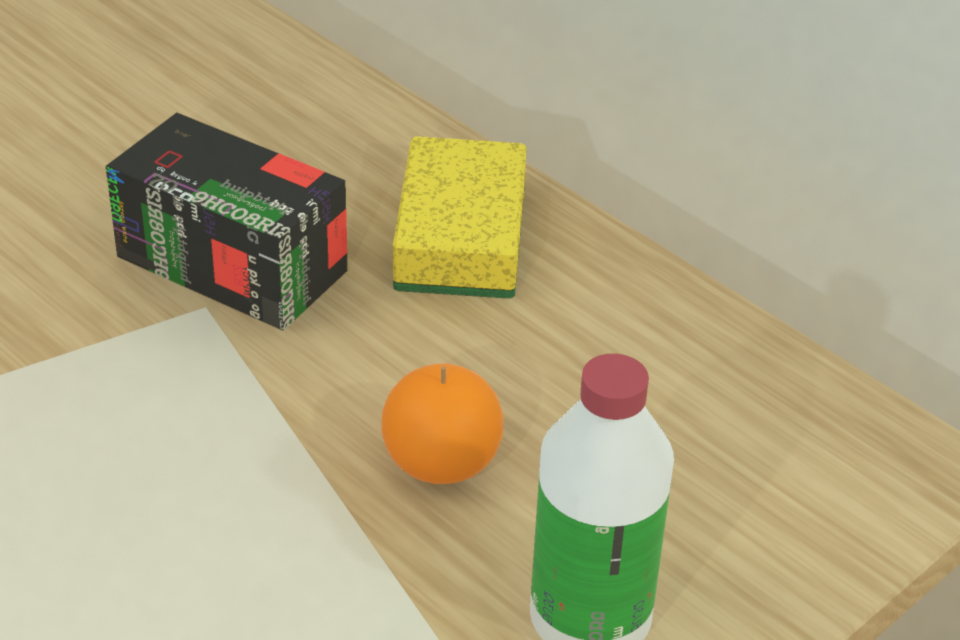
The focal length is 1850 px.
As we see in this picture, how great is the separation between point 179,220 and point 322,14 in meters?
0.48

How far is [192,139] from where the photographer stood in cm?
111.2

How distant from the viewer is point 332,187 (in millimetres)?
1080

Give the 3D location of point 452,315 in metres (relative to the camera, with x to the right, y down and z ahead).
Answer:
(-0.016, -0.003, 1.105)

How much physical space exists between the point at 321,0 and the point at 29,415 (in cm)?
58.7

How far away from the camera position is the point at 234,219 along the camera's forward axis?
1.05 metres

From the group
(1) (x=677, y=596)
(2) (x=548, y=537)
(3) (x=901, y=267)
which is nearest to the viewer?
(2) (x=548, y=537)

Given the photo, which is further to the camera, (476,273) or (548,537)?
(476,273)

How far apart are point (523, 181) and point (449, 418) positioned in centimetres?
23.9

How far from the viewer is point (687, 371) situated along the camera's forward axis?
1.07 metres

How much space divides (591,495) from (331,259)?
326mm

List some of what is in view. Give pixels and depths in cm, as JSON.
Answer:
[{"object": "box", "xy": [229, 219], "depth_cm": 105.7}]

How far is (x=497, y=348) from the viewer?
3.555 ft

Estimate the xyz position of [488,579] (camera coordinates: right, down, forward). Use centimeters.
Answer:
(0.4, 13.3, 94.9)

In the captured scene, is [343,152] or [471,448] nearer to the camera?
[471,448]

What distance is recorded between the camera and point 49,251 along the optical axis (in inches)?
44.87

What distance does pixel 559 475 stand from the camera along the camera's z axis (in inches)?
33.27

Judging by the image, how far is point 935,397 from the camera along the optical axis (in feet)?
3.93
